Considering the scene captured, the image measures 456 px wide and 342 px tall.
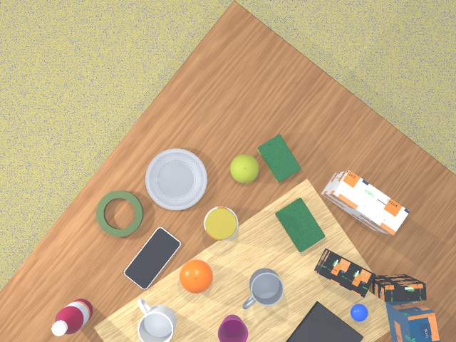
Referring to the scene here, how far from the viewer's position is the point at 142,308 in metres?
1.64

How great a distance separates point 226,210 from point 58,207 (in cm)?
93.8

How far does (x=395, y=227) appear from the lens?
1538 millimetres

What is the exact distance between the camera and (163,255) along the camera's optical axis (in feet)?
5.69

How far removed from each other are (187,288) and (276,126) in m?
0.45

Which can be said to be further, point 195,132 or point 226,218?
point 195,132

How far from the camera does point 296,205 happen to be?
5.633 feet

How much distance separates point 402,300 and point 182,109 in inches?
27.04

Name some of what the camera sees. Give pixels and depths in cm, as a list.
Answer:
- sponge [300,224]: 171.5 cm

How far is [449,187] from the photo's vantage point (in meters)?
1.75

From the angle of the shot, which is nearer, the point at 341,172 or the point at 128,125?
the point at 341,172

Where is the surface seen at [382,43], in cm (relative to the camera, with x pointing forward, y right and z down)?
(241.3, 52.3, -43.1)

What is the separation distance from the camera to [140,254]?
5.687 ft

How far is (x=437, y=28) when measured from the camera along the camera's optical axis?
2.42 meters

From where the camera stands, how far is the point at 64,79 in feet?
7.89

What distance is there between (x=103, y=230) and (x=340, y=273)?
57.5 cm

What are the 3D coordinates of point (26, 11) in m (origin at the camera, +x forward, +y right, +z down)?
(2.411, -0.684, -0.542)

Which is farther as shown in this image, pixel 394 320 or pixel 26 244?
pixel 26 244
